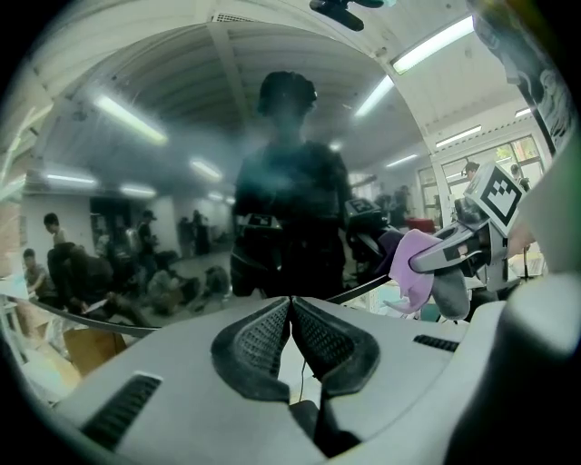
Compute the norm of the vector from point x=410, y=296 to point x=401, y=285.
[1] 2.8cm
[2] 1.3cm
[3] 6.1cm
[4] 13.5cm
=> 1
Order point x=410, y=280 and point x=391, y=257 by distance to the camera: which is closest?
[1] point x=410, y=280
[2] point x=391, y=257
=> 1
how far point x=391, y=257 from point x=373, y=282
[1] 8.6cm
[2] 5.6cm
=> 2
How far off is point x=410, y=296 from whoever took this picture?
[1] 35.4cm
[2] 10.3cm
[3] 15.5cm
[4] 23.5cm
=> 3
Along the viewing direction, how far away is point x=408, y=252?
[1] 16.7cm
[2] 34.1cm
[3] 23.8cm
[4] 48.7cm
=> 1
I want to know how far point x=408, y=252 is from point x=406, y=276.
[1] 33.1cm
[2] 7.5cm
[3] 3.6cm
[4] 15.8cm
=> 3
Find the distance between point x=401, y=285 and the camera.
[1] 68.2cm
[2] 16.0cm
[3] 33.0cm
[4] 7.7cm
=> 2
